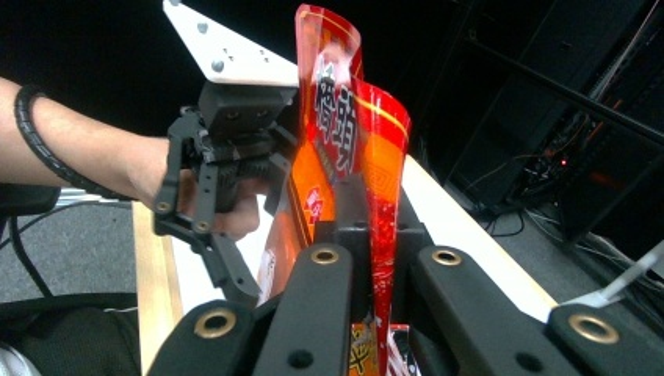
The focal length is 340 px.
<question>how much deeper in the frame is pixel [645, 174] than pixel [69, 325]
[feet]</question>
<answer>Something like 3.1 ft.</answer>
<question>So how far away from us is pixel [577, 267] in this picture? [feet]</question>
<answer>That's 5.5 ft.</answer>
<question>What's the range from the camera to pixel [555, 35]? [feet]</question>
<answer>It's roughly 4.4 ft from the lens.</answer>
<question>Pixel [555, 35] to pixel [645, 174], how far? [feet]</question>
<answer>roughly 2.1 ft</answer>
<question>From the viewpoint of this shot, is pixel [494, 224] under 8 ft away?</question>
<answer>yes</answer>
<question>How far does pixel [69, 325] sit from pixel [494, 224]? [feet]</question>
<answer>My estimate is 6.0 ft.</answer>
